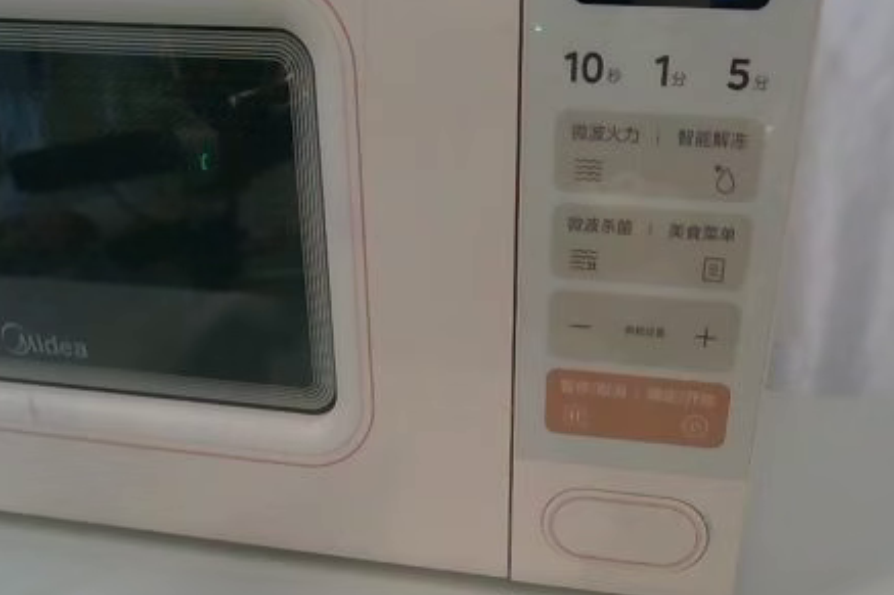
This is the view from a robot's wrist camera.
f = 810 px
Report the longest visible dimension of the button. About 5.8 cm.
